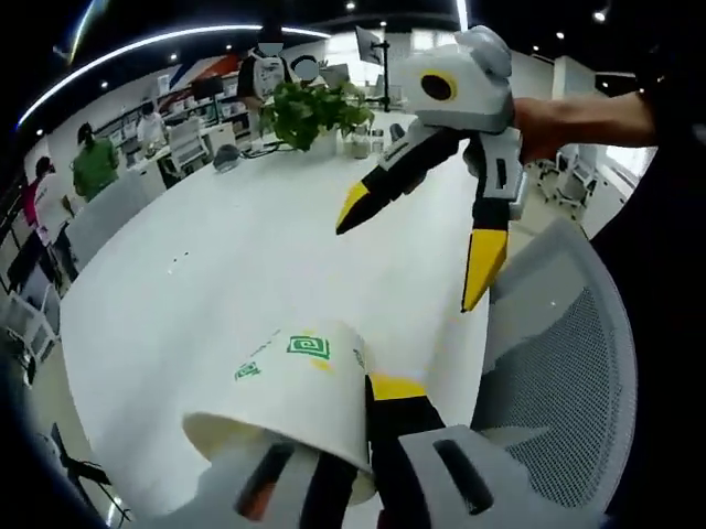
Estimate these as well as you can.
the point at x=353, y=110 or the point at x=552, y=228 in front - the point at x=552, y=228
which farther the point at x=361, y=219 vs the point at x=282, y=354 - the point at x=361, y=219
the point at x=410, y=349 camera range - 28.6 centimetres
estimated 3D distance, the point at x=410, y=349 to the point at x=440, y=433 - 24.3 centimetres
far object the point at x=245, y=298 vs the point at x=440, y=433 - the point at x=245, y=298
